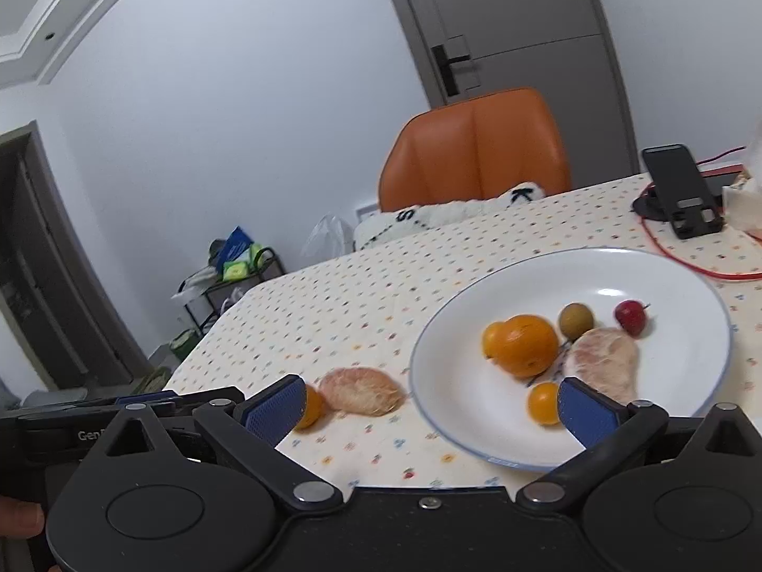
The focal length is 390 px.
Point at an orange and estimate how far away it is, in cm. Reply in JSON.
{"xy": [528, 342], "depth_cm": 23.7}
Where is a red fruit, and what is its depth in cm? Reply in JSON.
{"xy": [630, 313], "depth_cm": 24.1}
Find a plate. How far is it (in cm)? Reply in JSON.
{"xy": [464, 394], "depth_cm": 25.2}
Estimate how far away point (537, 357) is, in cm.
23.6
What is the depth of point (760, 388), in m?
0.168
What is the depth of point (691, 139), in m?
1.071
